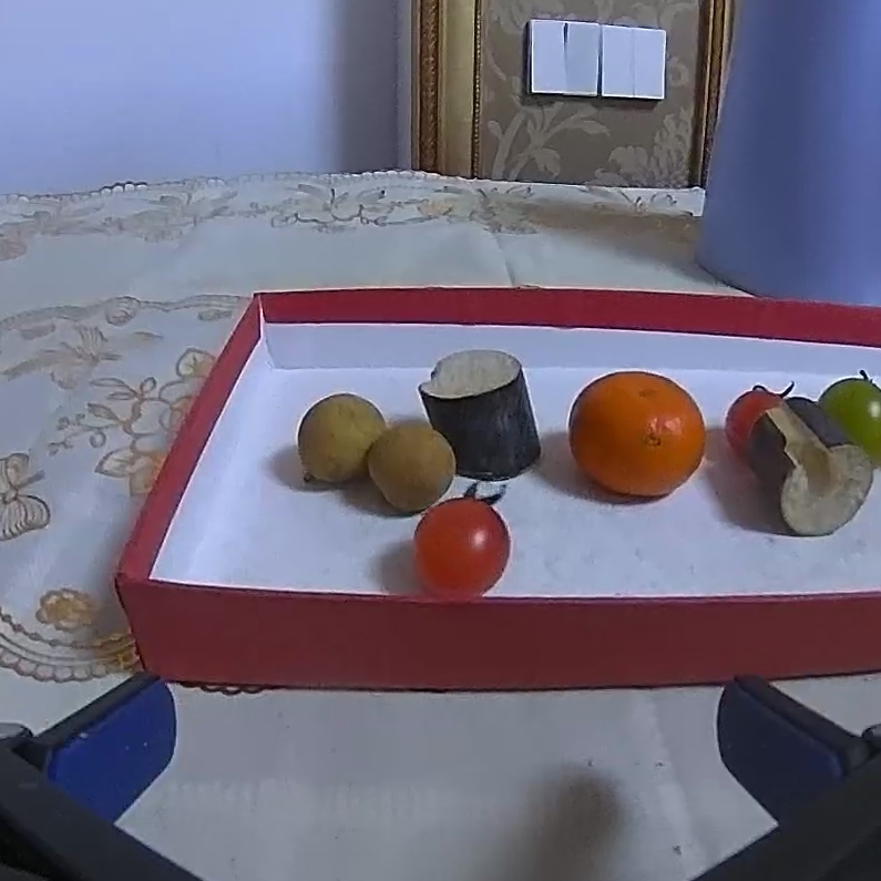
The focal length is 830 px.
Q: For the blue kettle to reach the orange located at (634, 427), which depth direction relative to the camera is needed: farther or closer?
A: closer
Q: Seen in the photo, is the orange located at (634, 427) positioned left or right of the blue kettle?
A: left
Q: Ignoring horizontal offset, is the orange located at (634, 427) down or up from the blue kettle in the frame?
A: down
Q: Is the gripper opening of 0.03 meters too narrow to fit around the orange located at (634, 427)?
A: yes
